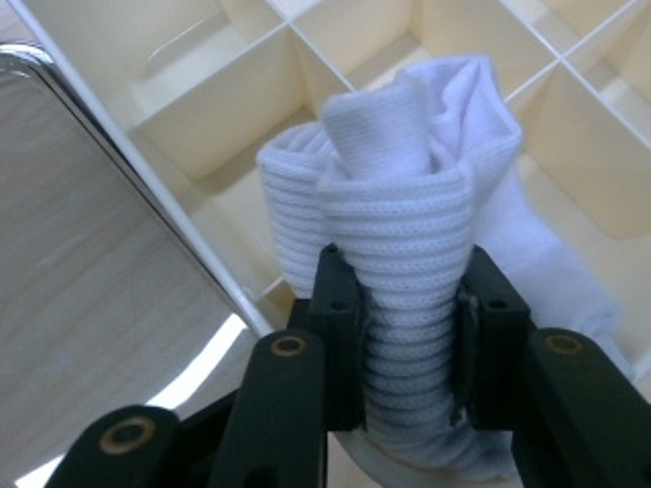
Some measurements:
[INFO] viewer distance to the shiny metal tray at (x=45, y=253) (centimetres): 17.7
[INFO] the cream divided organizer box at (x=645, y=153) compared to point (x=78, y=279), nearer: cream divided organizer box at (x=645, y=153)
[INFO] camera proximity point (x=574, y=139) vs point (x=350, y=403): point (x=350, y=403)
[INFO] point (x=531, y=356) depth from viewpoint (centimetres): 6.3
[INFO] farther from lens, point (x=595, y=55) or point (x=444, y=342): point (x=595, y=55)
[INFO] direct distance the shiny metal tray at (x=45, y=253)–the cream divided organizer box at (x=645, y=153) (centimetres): 21.2
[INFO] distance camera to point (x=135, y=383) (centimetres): 16.6
